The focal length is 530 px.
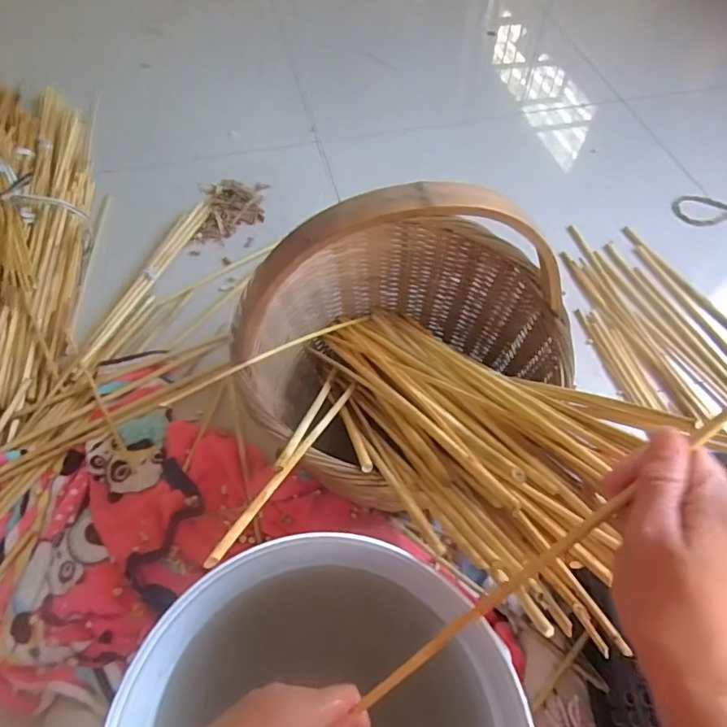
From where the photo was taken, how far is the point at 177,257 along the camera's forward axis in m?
1.049

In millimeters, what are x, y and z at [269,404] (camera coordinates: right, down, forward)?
(-130, 57, 725)

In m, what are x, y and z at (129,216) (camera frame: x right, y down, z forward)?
(-0.498, -0.312, 1.118)

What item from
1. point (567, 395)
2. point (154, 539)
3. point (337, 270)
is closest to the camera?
point (567, 395)

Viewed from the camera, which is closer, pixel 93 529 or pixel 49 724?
pixel 49 724

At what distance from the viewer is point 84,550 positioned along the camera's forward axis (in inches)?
28.65

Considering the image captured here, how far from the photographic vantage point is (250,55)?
1.495m

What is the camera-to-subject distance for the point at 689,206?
3.701 ft

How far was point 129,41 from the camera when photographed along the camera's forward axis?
152.6 cm

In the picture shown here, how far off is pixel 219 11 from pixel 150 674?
182.2 cm

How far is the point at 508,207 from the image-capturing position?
0.503 metres

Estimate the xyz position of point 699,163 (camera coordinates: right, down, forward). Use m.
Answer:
(0.809, -0.480, 1.264)

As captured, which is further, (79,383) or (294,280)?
(79,383)

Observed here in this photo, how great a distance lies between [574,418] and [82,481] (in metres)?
0.698

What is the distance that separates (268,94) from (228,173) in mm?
342

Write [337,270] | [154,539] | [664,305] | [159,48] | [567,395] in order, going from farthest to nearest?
[159,48]
[664,305]
[337,270]
[154,539]
[567,395]

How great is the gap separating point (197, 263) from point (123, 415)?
1.191 ft

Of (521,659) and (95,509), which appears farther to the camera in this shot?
(95,509)

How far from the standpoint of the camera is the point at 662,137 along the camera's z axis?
1328 millimetres

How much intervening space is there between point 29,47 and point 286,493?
5.005 ft

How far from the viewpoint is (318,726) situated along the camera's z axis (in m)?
0.313

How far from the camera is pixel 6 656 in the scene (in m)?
0.651

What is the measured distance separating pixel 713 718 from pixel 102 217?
1.205 meters
